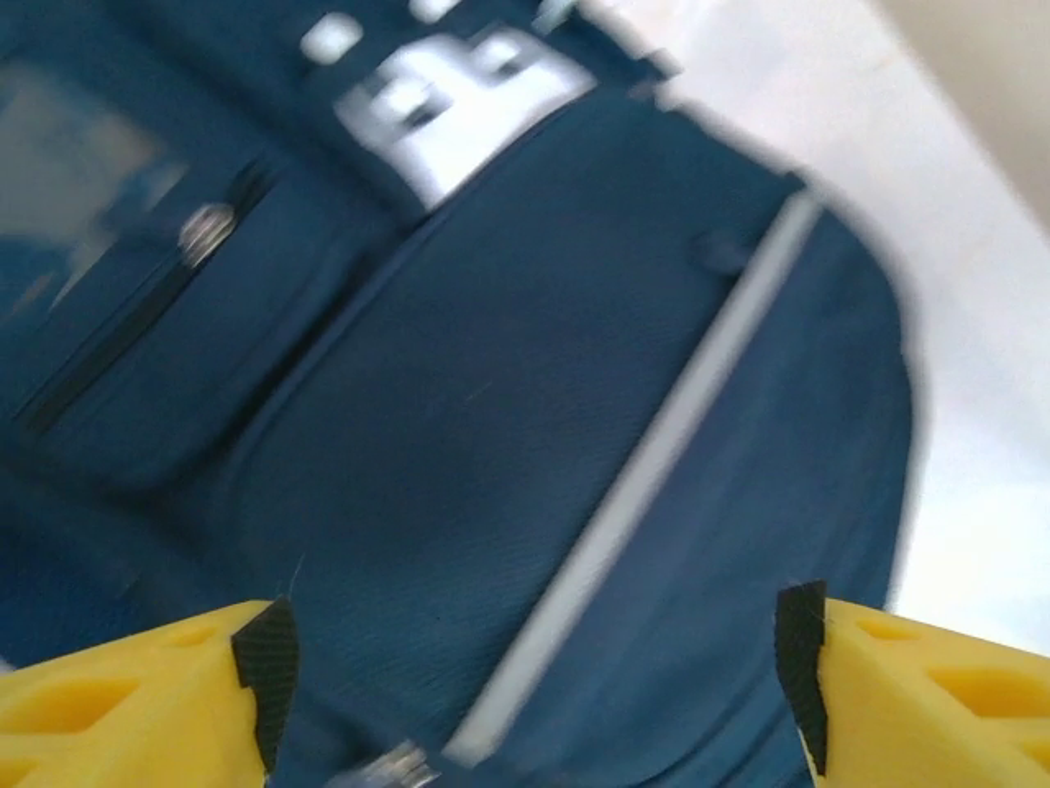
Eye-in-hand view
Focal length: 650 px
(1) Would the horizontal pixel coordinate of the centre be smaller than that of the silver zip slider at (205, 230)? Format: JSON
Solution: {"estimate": "no"}
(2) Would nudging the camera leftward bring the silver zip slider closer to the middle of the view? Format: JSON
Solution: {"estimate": "yes"}
